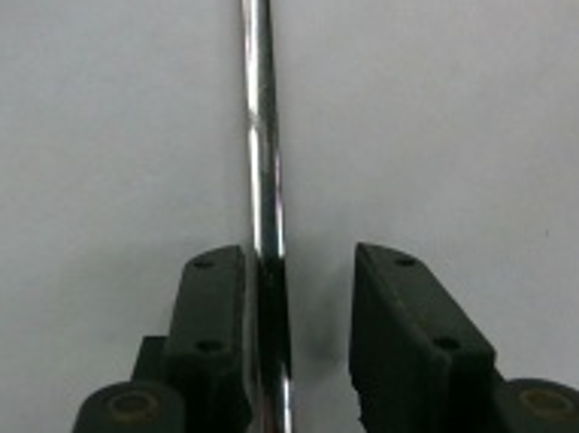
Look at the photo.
So how far away from us is the surface at (4, 65) in this picture? Reply in plain English.
Answer: The camera is separated from the surface at (4, 65) by 4in.
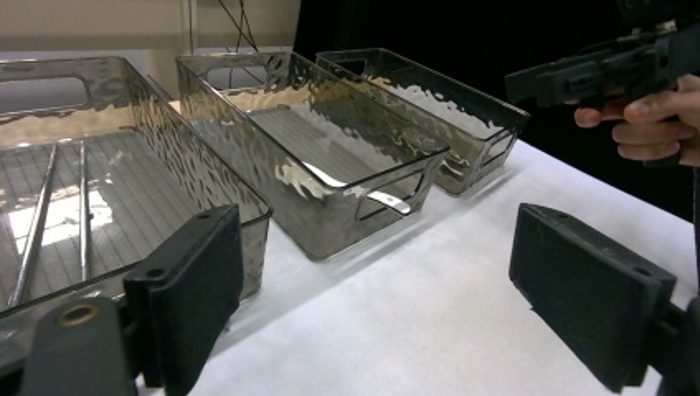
So how far away from us is the surface at (388, 136) in this picture? Reply in plain English.
Answer: The camera is separated from the surface at (388, 136) by 15in.
